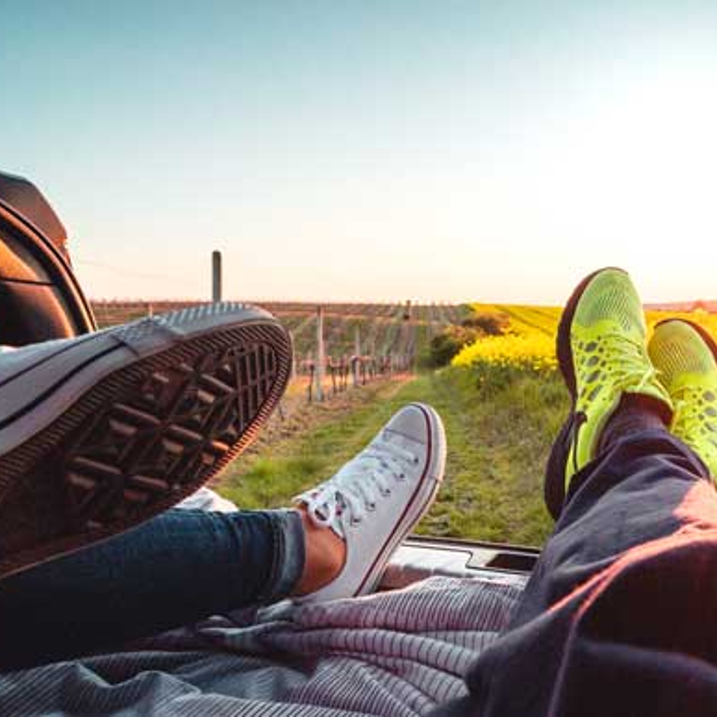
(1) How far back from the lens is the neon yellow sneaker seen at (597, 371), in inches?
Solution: around 31.8 inches
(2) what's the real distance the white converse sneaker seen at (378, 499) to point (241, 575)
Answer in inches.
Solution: around 7.2 inches
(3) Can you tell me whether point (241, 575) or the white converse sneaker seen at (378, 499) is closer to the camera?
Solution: point (241, 575)
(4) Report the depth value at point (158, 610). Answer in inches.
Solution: around 18.6 inches
